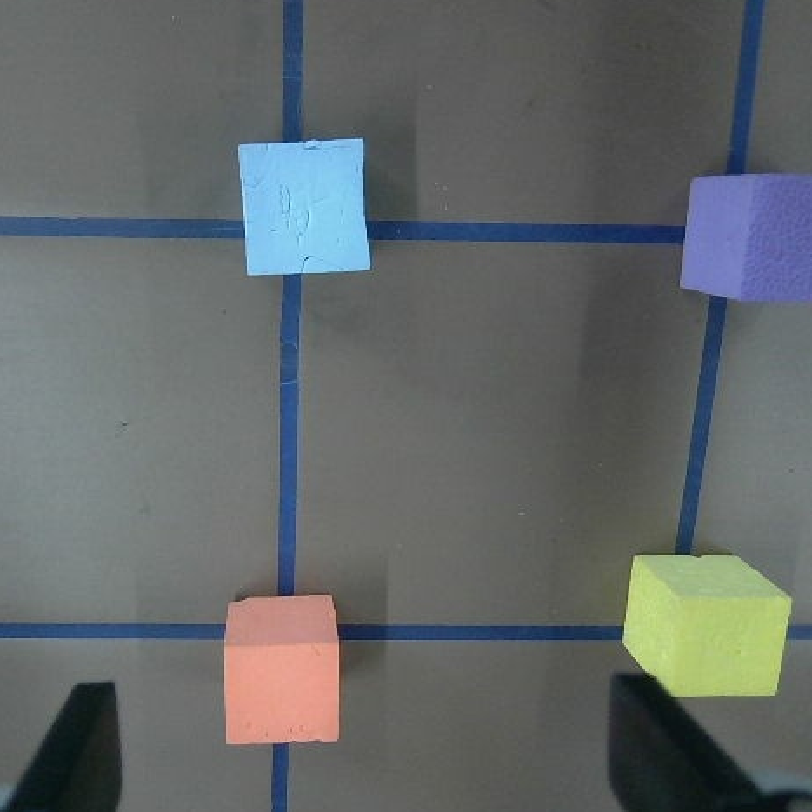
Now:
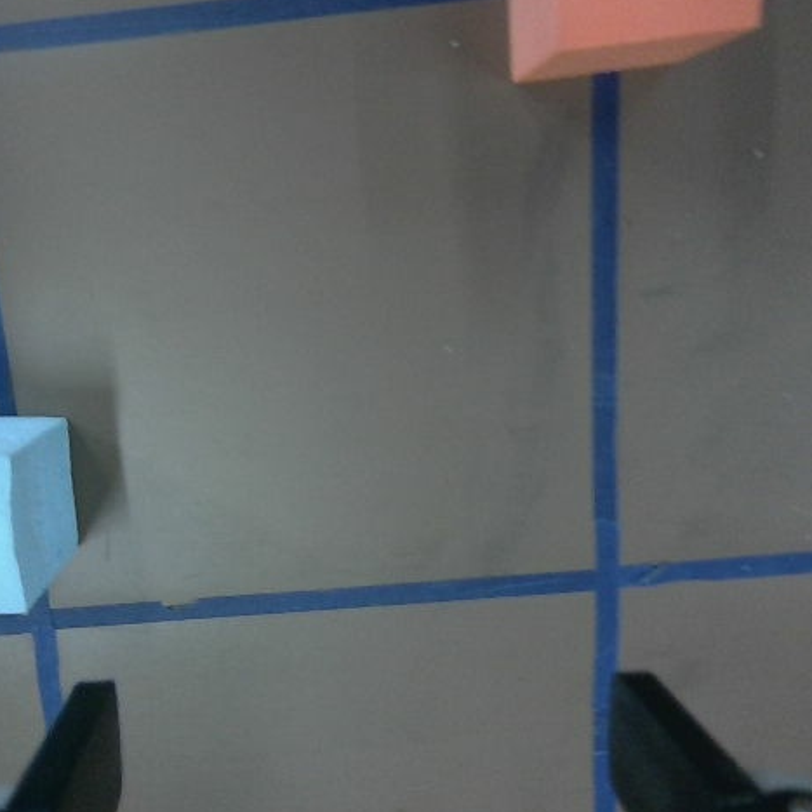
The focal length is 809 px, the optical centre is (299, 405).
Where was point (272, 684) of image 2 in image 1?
[24, 300]
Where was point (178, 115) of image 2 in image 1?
out of view
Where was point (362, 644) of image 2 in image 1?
[100, 271]
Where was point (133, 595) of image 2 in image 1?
out of view
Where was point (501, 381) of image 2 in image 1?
[222, 49]
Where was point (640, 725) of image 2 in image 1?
on the gripper
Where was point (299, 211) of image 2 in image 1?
out of view
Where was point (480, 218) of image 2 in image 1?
out of view
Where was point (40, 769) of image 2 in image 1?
on the gripper
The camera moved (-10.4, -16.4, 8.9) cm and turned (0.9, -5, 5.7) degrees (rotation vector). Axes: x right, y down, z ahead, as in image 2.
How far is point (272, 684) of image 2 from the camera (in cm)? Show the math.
Same point in image 1: (24, 300)
Lens distortion: small
With the camera's turn undone = (24, 300) rotated by (-0.9, 5, -5.7) degrees = (93, 339)
Parallax in y = 339 − 684 = -345 px
Pixels from centre = 339 − 405 = -66 px
Depth = (focal length × move down − pixels from centre × move ahead) ÷ parallax = (809 × (-16.4) − (-66) × 8.9) ÷ (-345) = (-13267.6 − (-587.4)) ÷ (-345) = -12680.2 ÷ (-345) = 36.8 cm
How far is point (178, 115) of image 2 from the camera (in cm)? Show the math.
Same point in image 1: out of view, so can't triangulate
Estimated depth ≈ 31.4 cm
